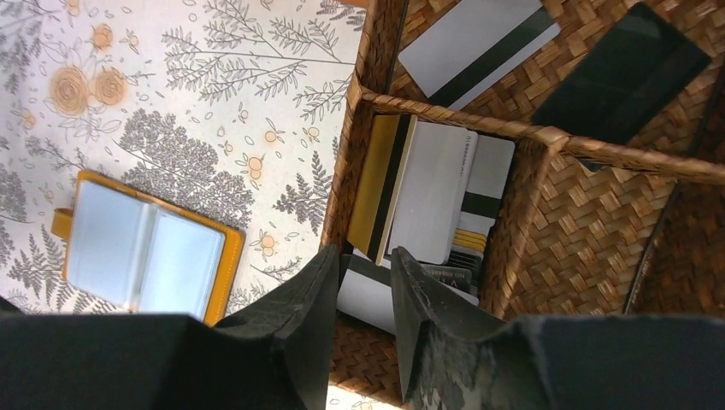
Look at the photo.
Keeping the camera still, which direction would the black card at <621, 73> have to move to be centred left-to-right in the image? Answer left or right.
Left.
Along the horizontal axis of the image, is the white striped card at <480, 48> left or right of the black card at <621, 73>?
Left.
